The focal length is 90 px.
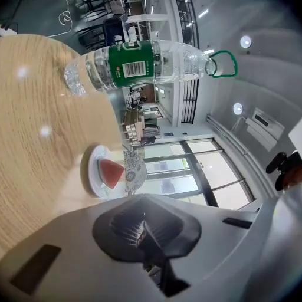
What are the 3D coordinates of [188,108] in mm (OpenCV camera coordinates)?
(1915, -2157, 4130)

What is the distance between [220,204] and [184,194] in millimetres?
1158

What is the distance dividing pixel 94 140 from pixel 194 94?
4.93 meters

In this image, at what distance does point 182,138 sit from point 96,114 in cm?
401.8

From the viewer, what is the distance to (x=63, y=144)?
10.6 centimetres

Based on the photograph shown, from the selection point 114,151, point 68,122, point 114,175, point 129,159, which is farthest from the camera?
point 129,159

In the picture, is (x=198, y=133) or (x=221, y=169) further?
(x=198, y=133)

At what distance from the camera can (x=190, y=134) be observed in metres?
3.94

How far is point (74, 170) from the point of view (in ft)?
0.40

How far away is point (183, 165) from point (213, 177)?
1126 millimetres

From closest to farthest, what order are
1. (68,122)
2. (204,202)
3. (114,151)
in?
(68,122)
(114,151)
(204,202)

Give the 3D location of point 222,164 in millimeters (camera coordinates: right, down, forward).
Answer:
(2802, 534, 3019)

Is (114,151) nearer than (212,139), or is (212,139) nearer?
(114,151)

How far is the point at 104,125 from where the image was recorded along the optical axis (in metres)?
0.27

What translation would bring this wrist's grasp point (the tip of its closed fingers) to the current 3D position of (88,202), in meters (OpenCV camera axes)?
(-0.128, 0.055, 0.036)

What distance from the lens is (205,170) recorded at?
2952 millimetres

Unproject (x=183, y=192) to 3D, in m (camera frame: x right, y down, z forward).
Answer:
(0.987, 1.256, 2.502)

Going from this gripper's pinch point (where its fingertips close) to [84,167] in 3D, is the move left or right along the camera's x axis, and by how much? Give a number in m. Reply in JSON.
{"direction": "left", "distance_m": 0.136}

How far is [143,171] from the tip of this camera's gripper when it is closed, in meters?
0.70

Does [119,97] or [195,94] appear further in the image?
[195,94]

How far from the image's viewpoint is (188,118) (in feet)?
14.66

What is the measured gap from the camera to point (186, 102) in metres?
3.95

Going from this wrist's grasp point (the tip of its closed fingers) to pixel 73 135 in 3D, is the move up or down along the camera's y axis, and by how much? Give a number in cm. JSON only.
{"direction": "up", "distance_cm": 8.4}

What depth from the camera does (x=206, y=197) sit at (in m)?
2.27

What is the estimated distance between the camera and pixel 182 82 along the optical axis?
3.19 meters

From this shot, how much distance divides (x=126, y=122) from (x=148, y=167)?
1.76 meters

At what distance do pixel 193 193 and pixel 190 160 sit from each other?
4.106 ft
